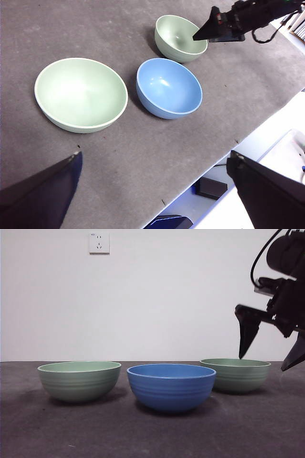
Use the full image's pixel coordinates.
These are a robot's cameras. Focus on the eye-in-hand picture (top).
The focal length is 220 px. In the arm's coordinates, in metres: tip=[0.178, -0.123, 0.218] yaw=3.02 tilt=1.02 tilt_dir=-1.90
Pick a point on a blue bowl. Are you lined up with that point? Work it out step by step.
Blue bowl: pixel (169, 89)
Spot straight below the gripper: (106, 223)
Offset right in the picture ≈ 0.103 m
Offset up in the picture ≈ 0.272 m
Picture right, in the arm's axes = (cos(yaw), sin(yaw)) = (cos(3.02), sin(3.02)) = (-0.993, 0.121)
Picture up, in the arm's axes = (-sin(yaw), cos(yaw)) = (-0.121, -0.993)
Move = offset right * picture right + offset up * picture up = 0.103 * (-0.993, 0.121) + 0.272 * (-0.121, -0.993) = (-0.135, -0.258) m
Target = tip + move = (0.178, -0.123) + (-0.135, -0.258) = (0.043, -0.381) m
Distance to move = sqrt((-0.135)^2 + (-0.258)^2) = 0.291 m
Lined up (within 0.02 m)? 0.291 >= 0.02, so no
